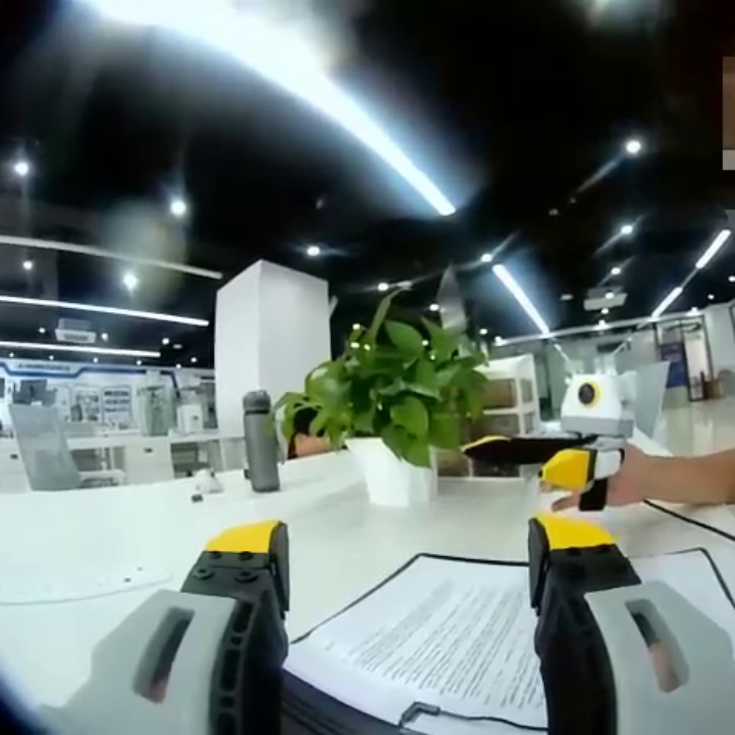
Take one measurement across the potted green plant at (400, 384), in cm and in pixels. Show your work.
Physical size ~ 26.7 cm
Edges: (351, 453), (440, 328)
Size in the image = sqrt((440 - 351)**2 + (453 - 328)**2) = 153 px
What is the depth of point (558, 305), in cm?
526.4
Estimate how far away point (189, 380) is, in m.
4.90
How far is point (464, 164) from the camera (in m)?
2.28
